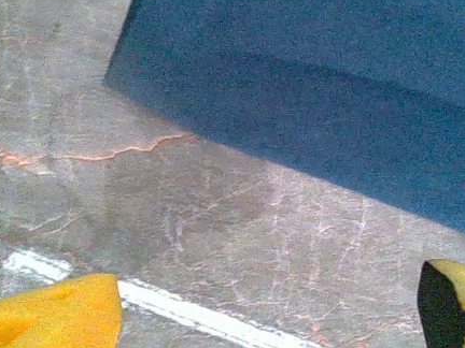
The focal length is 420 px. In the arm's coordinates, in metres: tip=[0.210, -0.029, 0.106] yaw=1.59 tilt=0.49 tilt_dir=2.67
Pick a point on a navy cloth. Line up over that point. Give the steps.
Navy cloth: pixel (393, 34)
Going straight down, the gripper lands at: (216, 200)
Offset right in the image ≈ 0.084 m
Offset up in the image ≈ 0.074 m
Image right, in the arm's axes = (cos(yaw), sin(yaw)) = (cos(1.59), sin(1.59)) = (-0.019, 1.000)
Image up, in the arm's axes = (-sin(yaw), cos(yaw)) = (-1.000, -0.019)
Move = offset right × image right + offset up × image up = 0.084 × (-0.019, 1.000) + 0.074 × (-1.000, -0.019) = (-0.076, 0.083) m
Target = tip + move = (0.210, -0.029) + (-0.076, 0.083) = (0.134, 0.054) m
Length of the move = √((-0.076)² + 0.083²) = 0.113 m
Already lined up (within 0.02 m)? 0.113 ≥ 0.02, so no
